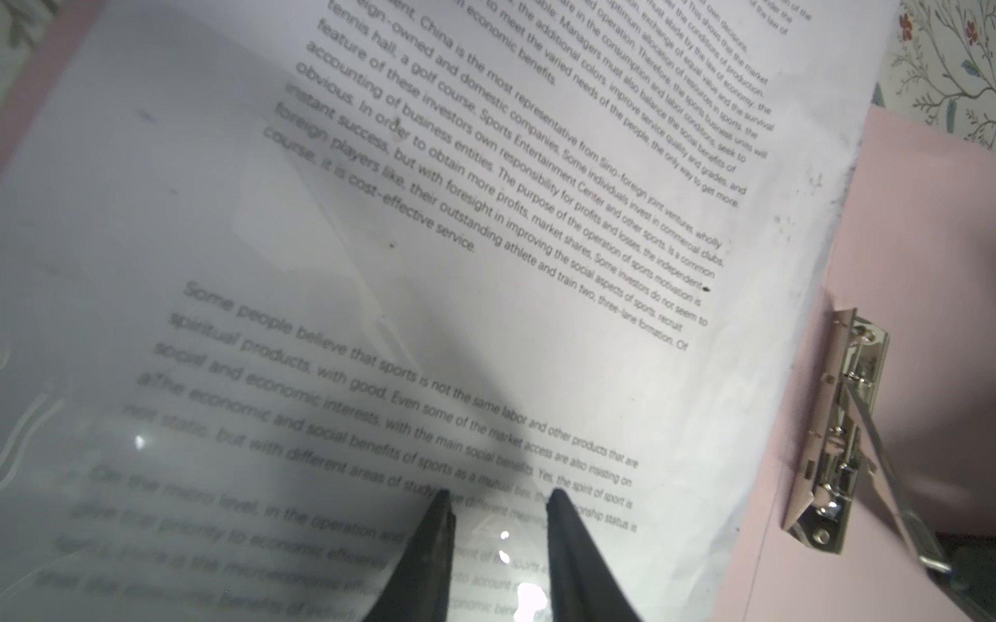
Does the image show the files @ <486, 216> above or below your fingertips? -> above
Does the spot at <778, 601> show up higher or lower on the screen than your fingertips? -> lower
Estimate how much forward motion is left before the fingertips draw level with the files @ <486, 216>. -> 0.041 metres
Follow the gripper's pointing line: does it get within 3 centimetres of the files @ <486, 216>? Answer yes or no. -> no
